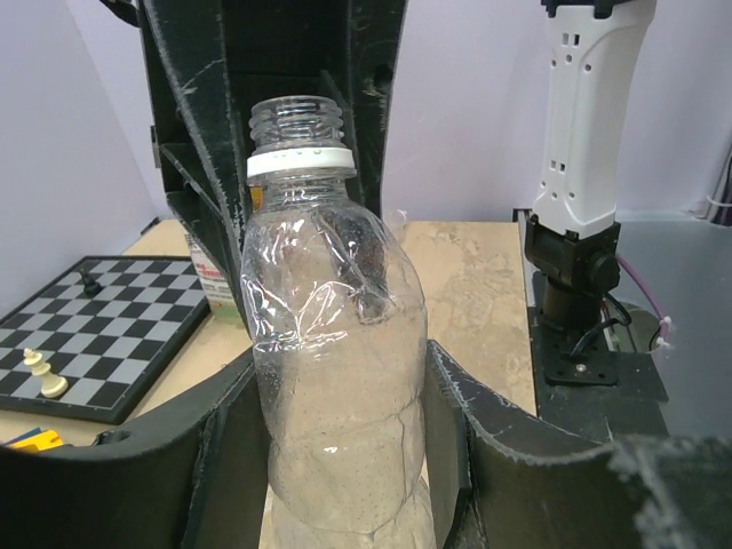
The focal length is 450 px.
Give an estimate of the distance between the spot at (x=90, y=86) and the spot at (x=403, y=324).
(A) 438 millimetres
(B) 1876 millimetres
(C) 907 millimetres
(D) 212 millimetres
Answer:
(C) 907 millimetres
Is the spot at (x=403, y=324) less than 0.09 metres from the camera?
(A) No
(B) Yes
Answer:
(A) No
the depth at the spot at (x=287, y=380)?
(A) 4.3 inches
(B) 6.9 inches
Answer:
(A) 4.3 inches
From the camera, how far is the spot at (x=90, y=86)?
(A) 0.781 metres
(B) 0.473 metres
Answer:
(A) 0.781 metres
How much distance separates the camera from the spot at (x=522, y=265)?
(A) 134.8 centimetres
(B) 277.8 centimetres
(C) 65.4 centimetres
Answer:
(C) 65.4 centimetres
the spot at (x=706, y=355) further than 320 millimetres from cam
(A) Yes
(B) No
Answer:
(A) Yes
